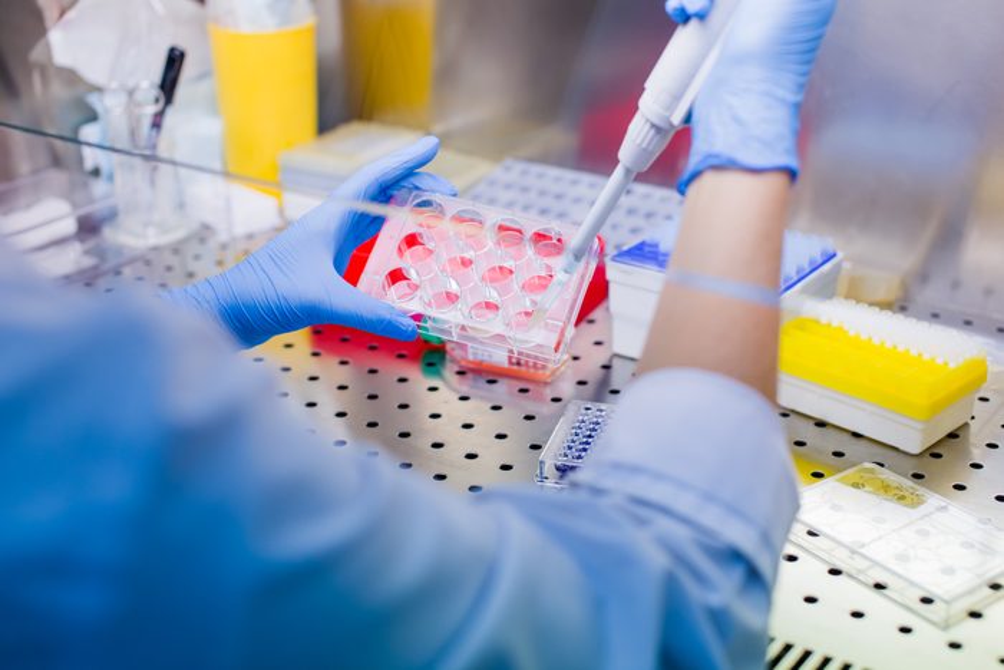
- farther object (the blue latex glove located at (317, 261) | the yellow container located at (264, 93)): the yellow container
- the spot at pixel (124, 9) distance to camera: 57in
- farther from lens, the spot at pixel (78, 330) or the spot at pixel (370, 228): the spot at pixel (370, 228)
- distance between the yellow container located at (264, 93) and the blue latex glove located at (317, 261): 15in
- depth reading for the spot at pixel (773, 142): 33in
